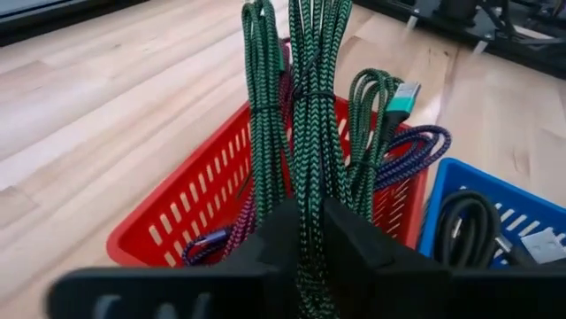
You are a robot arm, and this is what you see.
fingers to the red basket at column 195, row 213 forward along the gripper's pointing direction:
0.039 m
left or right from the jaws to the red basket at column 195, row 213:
left
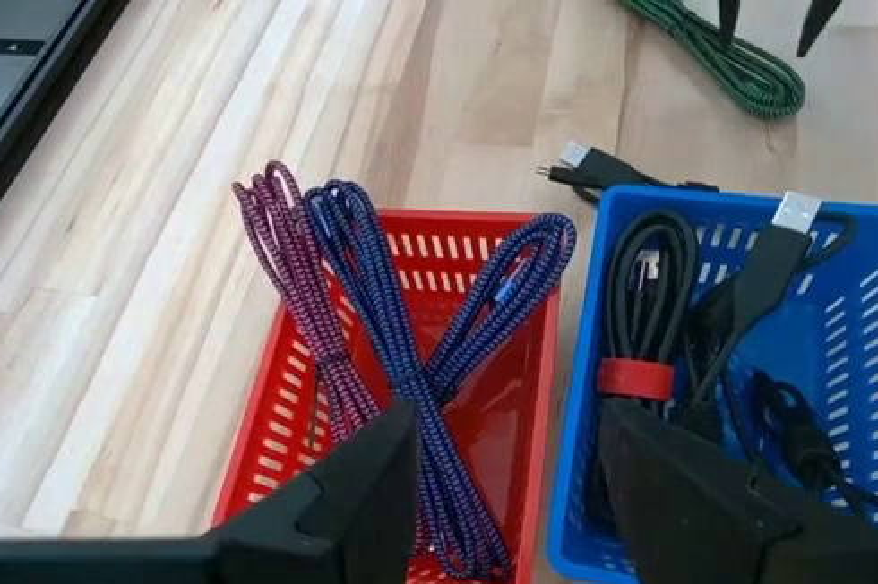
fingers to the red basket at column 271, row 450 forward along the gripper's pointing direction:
0.102 m
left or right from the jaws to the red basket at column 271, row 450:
left
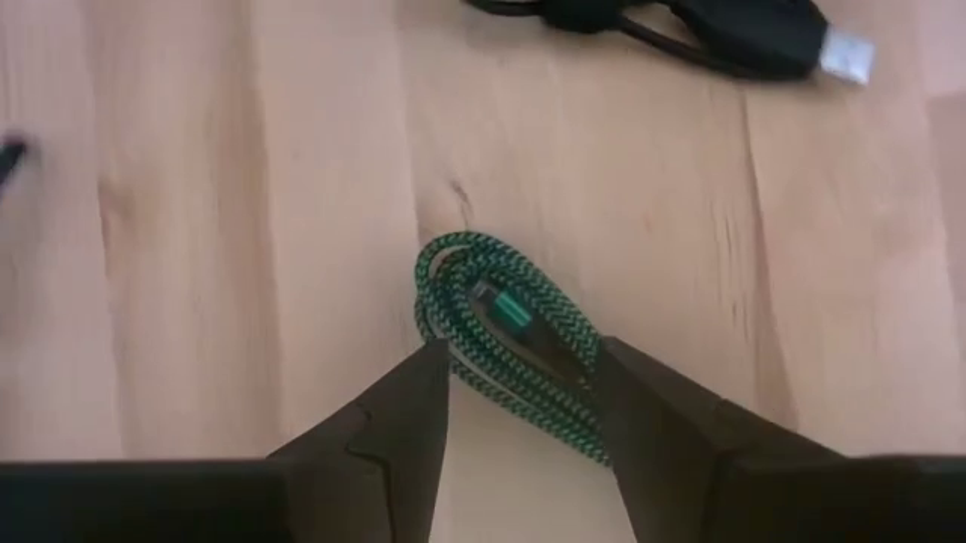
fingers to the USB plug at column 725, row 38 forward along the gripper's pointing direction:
0.039 m
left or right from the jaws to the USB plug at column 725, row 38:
right
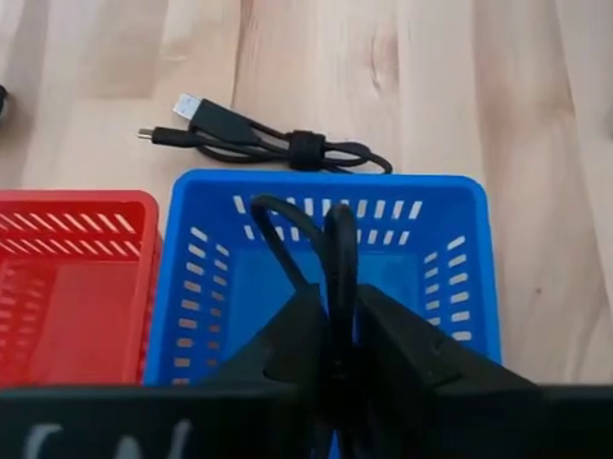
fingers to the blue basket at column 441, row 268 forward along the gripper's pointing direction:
0.059 m
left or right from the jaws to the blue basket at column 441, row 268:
right
